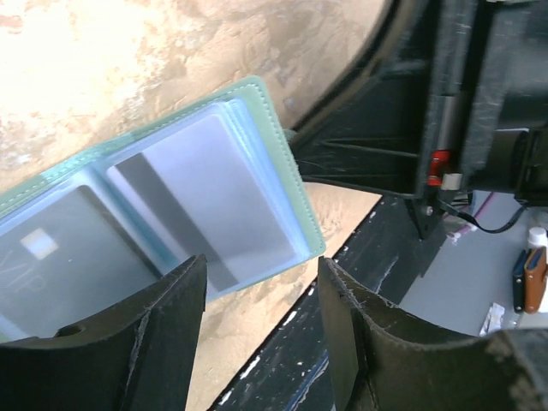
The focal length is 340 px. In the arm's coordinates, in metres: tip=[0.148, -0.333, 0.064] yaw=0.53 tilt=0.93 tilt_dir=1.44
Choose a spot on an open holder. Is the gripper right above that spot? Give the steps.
Open holder: at (283, 157)
Spot straight below the gripper: (229, 250)
Offset right in the picture ≈ 0.019 m
Offset up in the picture ≈ 0.046 m
Picture right, in the arm's axes = (cos(yaw), sin(yaw)) = (cos(0.53), sin(0.53)) = (0.863, 0.506)
Picture up, in the arm's axes = (-sin(yaw), cos(yaw)) = (-0.506, 0.863)
Move = offset right × picture right + offset up × picture up = 0.019 × (0.863, 0.506) + 0.046 × (-0.506, 0.863) = (-0.007, 0.049) m
New position = tip + move = (0.148, -0.333) + (-0.007, 0.049) = (0.141, -0.284) m
Length of the move = √((-0.007)² + 0.049²) = 0.049 m
Lined up (within 0.02 m)? 0.049 ≥ 0.02, so no
